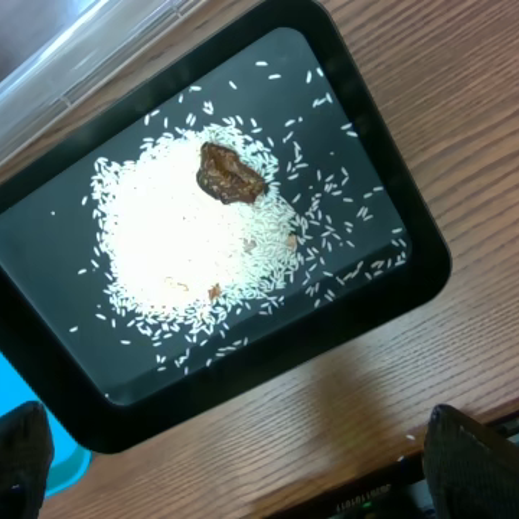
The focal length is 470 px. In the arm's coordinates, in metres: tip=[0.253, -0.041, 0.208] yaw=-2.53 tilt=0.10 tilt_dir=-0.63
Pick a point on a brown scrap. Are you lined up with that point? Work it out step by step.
Brown scrap: pixel (231, 180)
Where the gripper would land: (248, 204)
Offset right in the picture ~ -0.011 m
Offset up in the picture ~ 0.016 m
Picture right, in the arm's axes = (cos(yaw), sin(yaw)) = (cos(-2.53), sin(-2.53)) = (-0.819, -0.574)
Picture up, in the arm's axes = (-sin(yaw), cos(yaw)) = (0.574, -0.819)
Move = offset right * picture right + offset up * picture up = -0.011 * (-0.819, -0.574) + 0.016 * (0.574, -0.819) = (0.018, -0.007) m
Goal = tip + move = (0.253, -0.041) + (0.018, -0.007) = (0.271, -0.048) m
Distance to move = sqrt(0.018**2 + (-0.007)**2) = 0.019 m
Lined up (within 0.02 m)? 0.019 < 0.02, so yes
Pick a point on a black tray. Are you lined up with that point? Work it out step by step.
Black tray: pixel (3, 293)
Where the gripper would land: (248, 204)
Offset right in the picture ~ -0.167 m
Offset up in the picture ~ -0.065 m
Picture right, in the arm's axes = (cos(yaw), sin(yaw)) = (cos(-2.53), sin(-2.53)) = (-0.819, -0.574)
Picture up, in the arm's axes = (-sin(yaw), cos(yaw)) = (0.574, -0.819)
Move = offset right * picture right + offset up * picture up = -0.167 * (-0.819, -0.574) + (-0.065) * (0.574, -0.819) = (0.099, 0.149) m
Goal = tip + move = (0.253, -0.041) + (0.099, 0.149) = (0.352, 0.108) m
Distance to move = sqrt(0.099**2 + 0.149**2) = 0.179 m
Lined up (within 0.02 m)? 0.179 >= 0.02, so no
